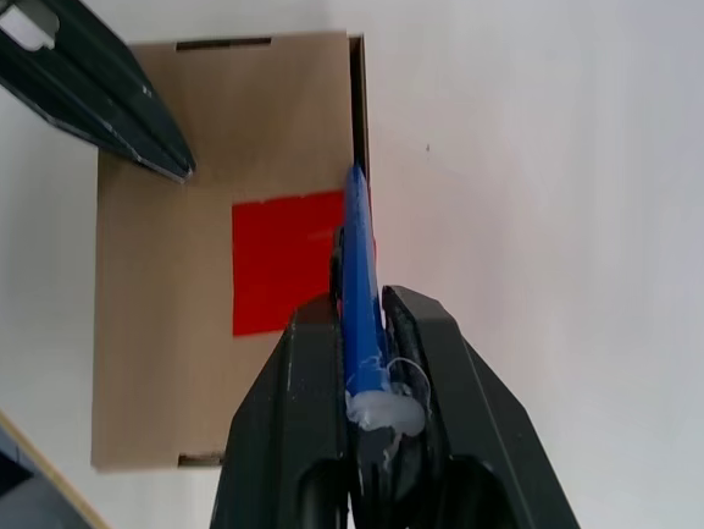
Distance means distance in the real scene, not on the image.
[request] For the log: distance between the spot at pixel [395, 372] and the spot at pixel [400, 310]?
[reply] about 14 mm
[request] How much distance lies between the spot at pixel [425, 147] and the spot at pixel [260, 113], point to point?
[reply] about 97 mm
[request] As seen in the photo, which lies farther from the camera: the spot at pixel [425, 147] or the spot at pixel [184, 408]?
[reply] the spot at pixel [425, 147]
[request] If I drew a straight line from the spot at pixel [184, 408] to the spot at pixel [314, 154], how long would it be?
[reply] about 88 mm
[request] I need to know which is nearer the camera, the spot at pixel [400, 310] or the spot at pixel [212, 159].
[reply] the spot at pixel [400, 310]
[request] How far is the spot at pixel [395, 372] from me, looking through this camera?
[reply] about 70 mm
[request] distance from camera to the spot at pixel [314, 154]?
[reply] about 153 mm
